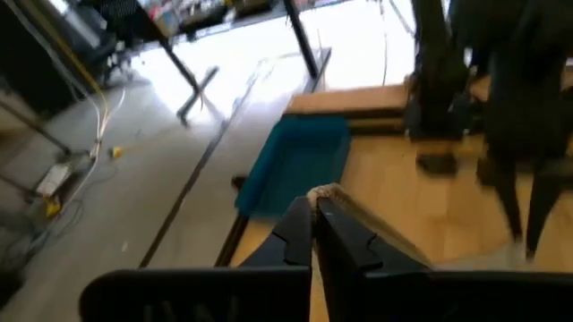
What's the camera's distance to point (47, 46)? Roughly 3628 mm.
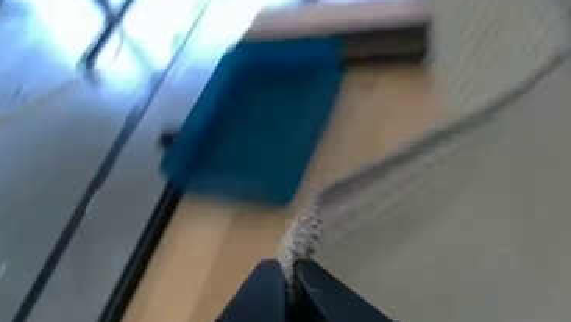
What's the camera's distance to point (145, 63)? Roughly 2812 mm.
